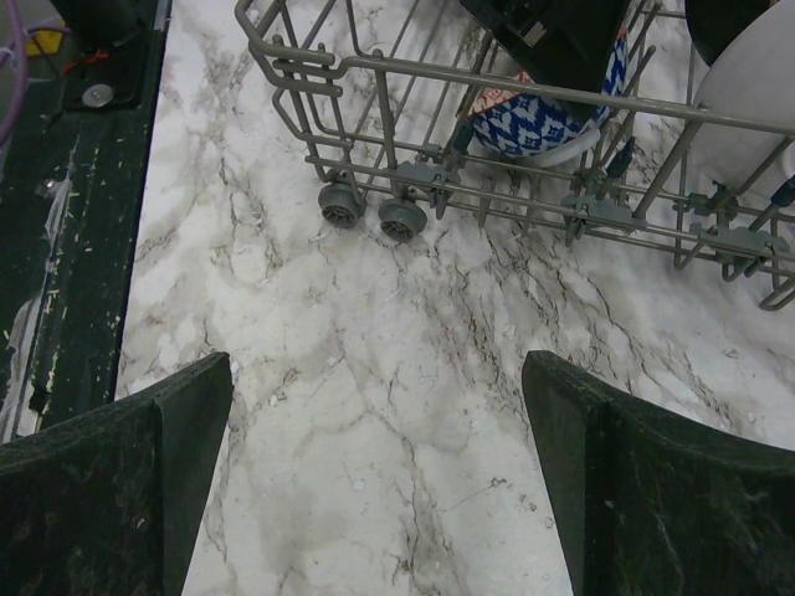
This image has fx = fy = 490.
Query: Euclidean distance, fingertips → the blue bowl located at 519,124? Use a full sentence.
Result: Right now, the blue bowl located at 519,124 is 21.5 centimeters from the gripper tips.
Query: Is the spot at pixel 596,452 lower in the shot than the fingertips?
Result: Yes.
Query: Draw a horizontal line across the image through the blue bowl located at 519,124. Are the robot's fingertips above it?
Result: No.
